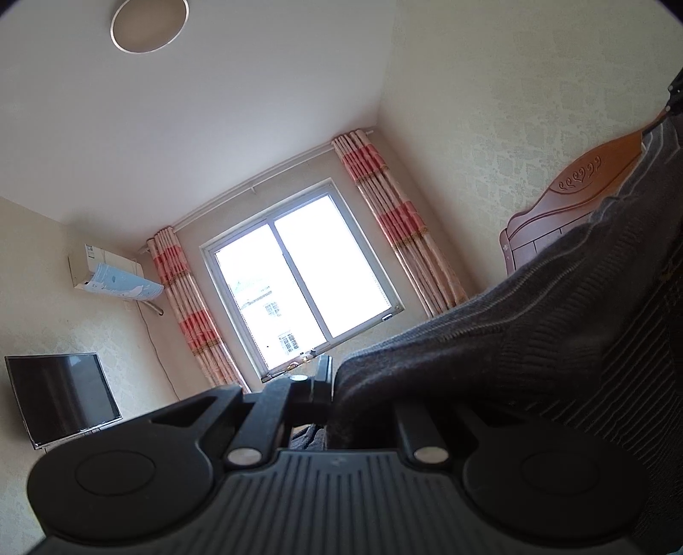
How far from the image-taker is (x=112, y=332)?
191.6 cm

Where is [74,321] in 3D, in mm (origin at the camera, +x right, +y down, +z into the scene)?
(-1712, 217, 1544)

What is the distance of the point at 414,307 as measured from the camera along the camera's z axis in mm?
2747

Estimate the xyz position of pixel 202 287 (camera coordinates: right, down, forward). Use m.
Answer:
(-1.255, -0.004, 2.784)

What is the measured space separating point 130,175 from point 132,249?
1104 mm

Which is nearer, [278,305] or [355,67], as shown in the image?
[355,67]

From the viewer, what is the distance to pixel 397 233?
2693 millimetres

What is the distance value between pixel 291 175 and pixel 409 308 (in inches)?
65.42

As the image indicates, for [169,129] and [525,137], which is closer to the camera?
[525,137]

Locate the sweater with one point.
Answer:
(534, 332)

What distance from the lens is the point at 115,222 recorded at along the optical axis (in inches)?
86.53

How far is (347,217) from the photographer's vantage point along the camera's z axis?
2910mm

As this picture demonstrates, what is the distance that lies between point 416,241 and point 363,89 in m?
1.392

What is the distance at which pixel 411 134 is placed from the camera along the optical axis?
2396 millimetres

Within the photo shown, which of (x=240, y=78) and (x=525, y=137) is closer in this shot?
(x=525, y=137)

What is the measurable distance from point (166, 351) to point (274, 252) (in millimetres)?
1369

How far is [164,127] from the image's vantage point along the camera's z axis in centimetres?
165.6

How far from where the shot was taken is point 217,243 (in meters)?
2.903

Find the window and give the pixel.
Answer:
[299, 281]
